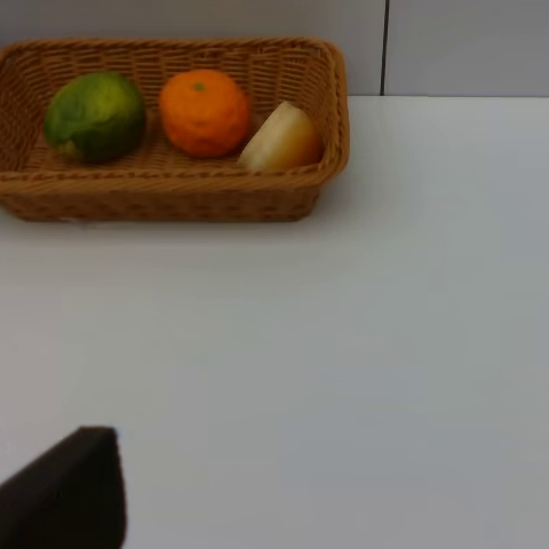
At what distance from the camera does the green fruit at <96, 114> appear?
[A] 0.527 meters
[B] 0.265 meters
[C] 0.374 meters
A
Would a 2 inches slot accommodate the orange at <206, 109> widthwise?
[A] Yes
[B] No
B
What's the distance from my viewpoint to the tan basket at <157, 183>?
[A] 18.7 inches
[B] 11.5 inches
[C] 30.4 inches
A
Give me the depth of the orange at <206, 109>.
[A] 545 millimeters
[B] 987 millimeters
A
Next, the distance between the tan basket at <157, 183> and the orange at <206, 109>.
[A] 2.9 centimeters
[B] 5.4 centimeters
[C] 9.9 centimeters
C
